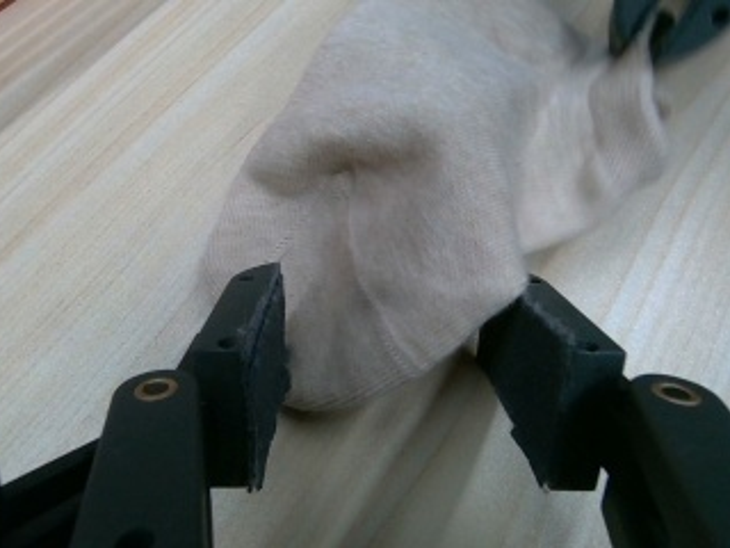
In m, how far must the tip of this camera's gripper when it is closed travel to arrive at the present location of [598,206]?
0.056

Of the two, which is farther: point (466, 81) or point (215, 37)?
point (215, 37)

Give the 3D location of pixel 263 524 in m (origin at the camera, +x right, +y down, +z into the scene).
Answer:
(-0.021, 0.050, 0.098)

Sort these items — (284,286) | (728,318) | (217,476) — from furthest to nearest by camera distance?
(728,318), (284,286), (217,476)

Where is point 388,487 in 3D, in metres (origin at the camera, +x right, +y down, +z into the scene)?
(0.005, 0.044, 0.102)

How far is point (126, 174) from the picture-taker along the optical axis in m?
0.131

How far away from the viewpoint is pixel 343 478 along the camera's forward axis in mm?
102

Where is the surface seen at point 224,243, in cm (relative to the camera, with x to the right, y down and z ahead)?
(-3.1, -0.7, 10.7)

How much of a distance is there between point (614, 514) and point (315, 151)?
0.075 m

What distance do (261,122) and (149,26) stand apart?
5.5 centimetres

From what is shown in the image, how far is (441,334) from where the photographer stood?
8.1 cm

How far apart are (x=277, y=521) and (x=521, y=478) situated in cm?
5.1

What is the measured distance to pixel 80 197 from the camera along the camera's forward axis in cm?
12.8

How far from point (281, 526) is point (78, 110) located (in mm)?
126

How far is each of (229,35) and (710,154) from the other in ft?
0.475

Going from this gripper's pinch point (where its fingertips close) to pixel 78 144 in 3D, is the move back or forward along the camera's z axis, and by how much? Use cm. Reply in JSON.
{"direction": "forward", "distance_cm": 2.1}

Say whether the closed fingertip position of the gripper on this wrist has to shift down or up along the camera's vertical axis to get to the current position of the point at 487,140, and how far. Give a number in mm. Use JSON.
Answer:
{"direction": "up", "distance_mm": 30}

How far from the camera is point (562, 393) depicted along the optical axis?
0.225 ft

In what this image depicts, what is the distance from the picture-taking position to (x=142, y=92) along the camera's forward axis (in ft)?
0.469

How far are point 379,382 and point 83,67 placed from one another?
135 millimetres

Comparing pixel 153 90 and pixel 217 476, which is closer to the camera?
pixel 217 476

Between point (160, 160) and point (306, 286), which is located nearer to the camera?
point (306, 286)

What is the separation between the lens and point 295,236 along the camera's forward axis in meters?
0.100

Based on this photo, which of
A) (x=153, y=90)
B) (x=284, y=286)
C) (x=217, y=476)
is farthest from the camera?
(x=153, y=90)

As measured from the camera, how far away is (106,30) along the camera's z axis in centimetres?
15.3

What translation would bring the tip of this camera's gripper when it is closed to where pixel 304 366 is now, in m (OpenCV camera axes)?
(-0.015, 0.010, -0.022)

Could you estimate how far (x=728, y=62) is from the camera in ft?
0.507
